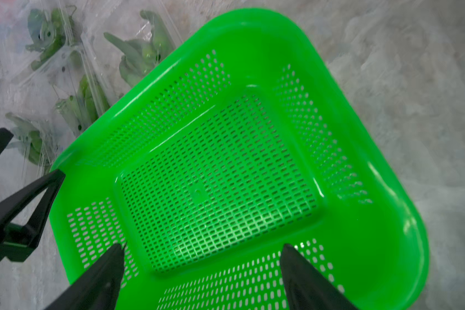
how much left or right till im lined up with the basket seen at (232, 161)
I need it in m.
Looks like 0.03 meters to the right.
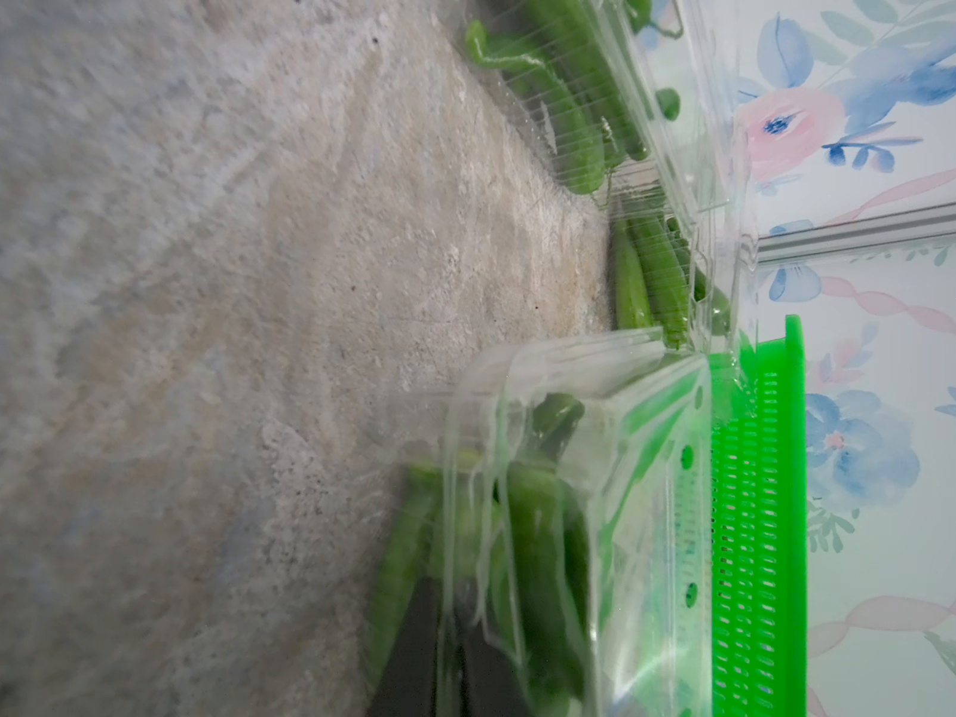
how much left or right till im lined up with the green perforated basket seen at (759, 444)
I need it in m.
Looks like 0.23 meters to the right.
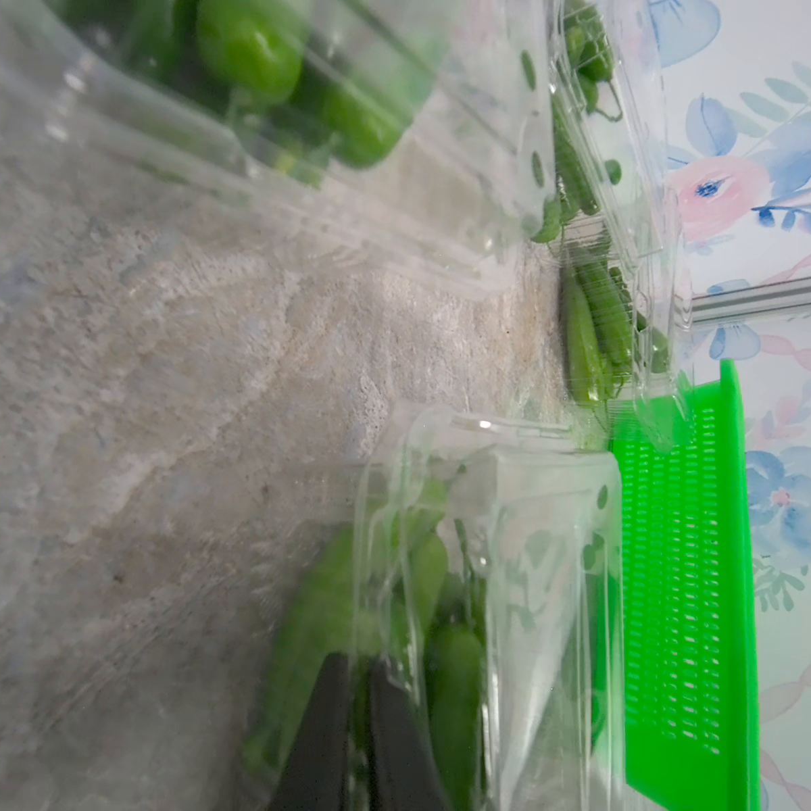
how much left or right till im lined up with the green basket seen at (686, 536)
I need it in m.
Looks like 0.26 meters to the right.
